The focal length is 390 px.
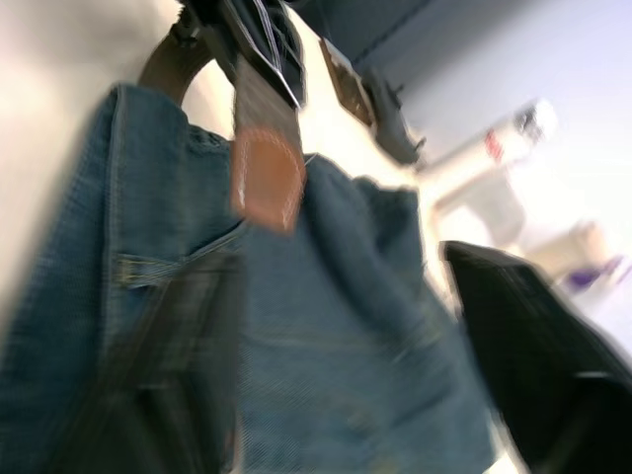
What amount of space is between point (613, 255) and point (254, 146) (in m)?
0.557

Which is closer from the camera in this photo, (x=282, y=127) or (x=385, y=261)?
(x=282, y=127)

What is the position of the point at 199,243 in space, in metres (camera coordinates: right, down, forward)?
(-0.062, 0.004, 0.208)

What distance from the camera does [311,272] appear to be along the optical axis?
0.281 m

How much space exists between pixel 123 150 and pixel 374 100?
1.920 feet

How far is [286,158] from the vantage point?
0.506 feet

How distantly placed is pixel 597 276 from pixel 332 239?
448 mm

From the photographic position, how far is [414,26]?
80.6 centimetres

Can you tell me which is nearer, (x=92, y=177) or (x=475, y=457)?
(x=92, y=177)

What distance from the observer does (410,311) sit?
0.945 feet

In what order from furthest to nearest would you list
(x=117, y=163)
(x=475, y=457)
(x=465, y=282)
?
1. (x=475, y=457)
2. (x=117, y=163)
3. (x=465, y=282)

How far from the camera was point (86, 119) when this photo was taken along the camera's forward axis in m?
0.219

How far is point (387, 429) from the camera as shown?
0.840 ft

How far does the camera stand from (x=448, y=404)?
0.961 ft

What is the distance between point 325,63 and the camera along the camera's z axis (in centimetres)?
63.9

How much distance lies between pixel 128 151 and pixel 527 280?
0.192m

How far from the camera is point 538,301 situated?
68 millimetres

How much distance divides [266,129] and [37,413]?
0.126m

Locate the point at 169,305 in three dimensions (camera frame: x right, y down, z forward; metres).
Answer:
(-0.025, 0.012, 0.067)

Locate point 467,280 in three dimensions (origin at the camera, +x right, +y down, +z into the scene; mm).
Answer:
(36, 11, 92)

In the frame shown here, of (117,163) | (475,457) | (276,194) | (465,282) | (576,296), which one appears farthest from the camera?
(576,296)

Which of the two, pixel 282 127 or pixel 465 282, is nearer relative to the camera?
pixel 465 282

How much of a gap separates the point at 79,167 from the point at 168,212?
0.044m
